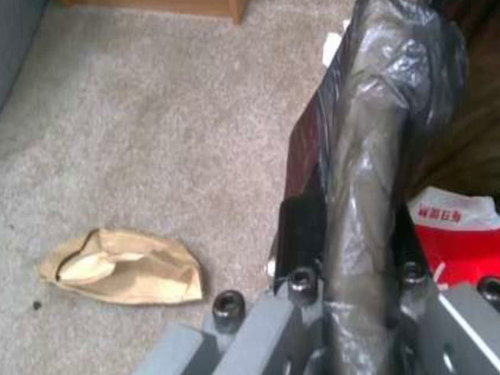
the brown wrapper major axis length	8.8 in
